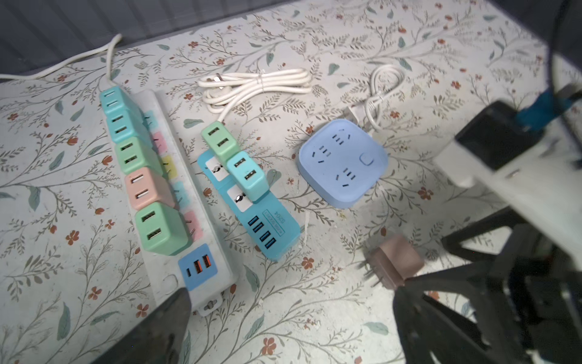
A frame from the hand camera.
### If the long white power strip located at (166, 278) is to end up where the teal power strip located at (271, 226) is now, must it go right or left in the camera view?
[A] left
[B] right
[B]

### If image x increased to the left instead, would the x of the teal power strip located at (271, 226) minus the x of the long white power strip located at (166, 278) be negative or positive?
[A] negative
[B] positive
[A]

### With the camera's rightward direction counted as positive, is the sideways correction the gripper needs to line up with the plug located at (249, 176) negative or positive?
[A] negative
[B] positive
[A]

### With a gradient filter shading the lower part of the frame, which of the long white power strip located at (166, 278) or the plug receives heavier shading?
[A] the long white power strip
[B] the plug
[A]

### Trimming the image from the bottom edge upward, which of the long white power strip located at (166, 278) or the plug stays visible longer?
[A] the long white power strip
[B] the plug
[B]

